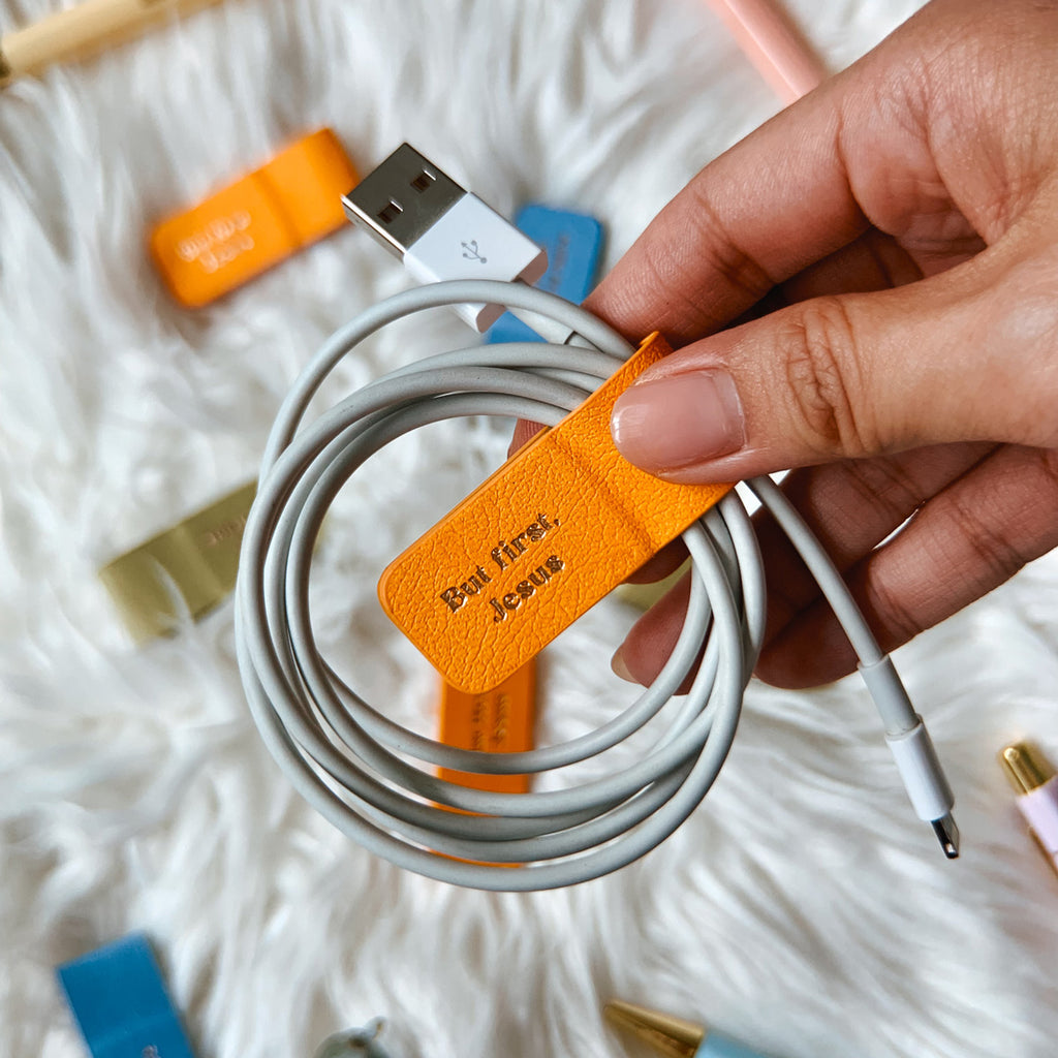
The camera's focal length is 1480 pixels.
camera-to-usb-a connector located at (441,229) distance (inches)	8.5
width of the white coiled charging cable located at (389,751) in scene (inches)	3.0
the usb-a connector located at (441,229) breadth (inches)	0.6
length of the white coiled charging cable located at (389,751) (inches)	4.2
